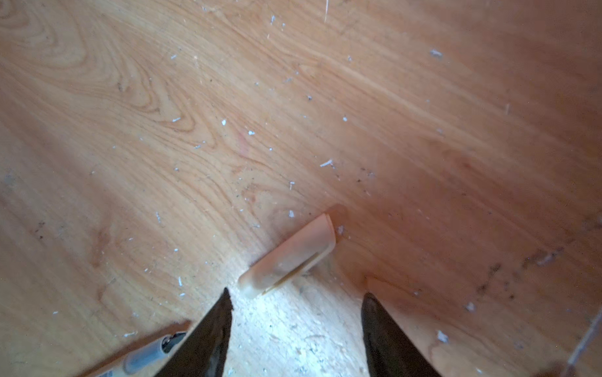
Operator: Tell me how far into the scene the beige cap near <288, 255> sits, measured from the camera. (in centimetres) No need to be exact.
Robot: The range from the camera to the beige cap near <288, 255> is 12 cm.
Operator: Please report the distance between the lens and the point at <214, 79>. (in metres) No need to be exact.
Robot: Relative to the camera, the point at <214, 79> sits at a depth of 0.13 m.
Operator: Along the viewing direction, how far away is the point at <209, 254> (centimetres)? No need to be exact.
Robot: Relative to the camera, the point at <209, 254> sits at a depth of 13 cm.
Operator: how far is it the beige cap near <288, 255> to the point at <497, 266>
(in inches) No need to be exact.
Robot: The direct distance between the beige cap near <288, 255> and the point at <497, 266> works out to 4 in.
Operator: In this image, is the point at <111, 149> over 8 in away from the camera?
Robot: no
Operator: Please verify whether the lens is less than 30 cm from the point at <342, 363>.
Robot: yes
